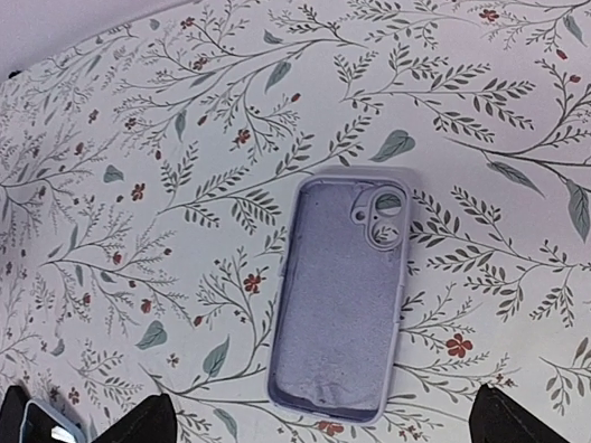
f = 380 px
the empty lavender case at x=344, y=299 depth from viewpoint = 9 in
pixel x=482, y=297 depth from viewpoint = 8 in
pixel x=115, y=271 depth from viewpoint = 12 in
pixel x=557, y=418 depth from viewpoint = 6 in
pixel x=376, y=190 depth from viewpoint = 9 in
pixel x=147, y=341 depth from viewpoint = 11 in
